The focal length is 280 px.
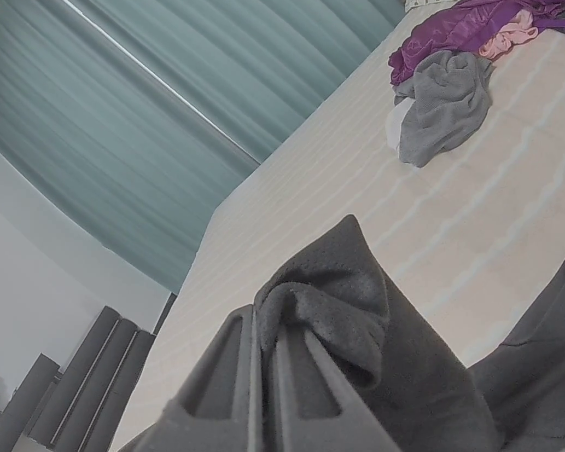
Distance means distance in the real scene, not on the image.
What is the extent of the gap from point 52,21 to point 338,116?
6.734 ft

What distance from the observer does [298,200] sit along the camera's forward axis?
2.685ft

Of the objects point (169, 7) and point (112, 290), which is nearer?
point (169, 7)

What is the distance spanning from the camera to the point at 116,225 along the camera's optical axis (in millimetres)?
2212

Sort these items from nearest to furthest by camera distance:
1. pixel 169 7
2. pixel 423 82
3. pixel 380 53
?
pixel 423 82 < pixel 380 53 < pixel 169 7

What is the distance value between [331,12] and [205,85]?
2.830ft

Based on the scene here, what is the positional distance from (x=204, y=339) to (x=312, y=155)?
2.174 ft

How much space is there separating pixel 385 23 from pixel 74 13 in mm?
2011

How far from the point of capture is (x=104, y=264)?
229.9cm

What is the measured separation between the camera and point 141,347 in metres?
2.229

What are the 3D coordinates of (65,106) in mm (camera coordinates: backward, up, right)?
(-1603, 814, -1605)

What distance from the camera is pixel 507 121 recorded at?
0.346 m

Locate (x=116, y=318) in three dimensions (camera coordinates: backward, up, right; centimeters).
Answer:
(-219.3, -84.4, -138.7)

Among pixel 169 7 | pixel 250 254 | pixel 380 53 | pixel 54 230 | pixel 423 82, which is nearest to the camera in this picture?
pixel 423 82

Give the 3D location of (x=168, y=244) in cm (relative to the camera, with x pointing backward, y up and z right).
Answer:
(-229.8, -17.8, -94.9)

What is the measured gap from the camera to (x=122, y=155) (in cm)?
182.3

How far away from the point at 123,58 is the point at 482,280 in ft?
6.582

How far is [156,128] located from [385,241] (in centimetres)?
174.3

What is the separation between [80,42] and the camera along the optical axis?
133.9 centimetres

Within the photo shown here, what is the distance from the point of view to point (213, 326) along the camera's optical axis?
2.380 ft

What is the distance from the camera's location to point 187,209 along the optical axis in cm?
207.6

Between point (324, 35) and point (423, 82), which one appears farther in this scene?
point (324, 35)

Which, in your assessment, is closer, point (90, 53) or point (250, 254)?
point (250, 254)
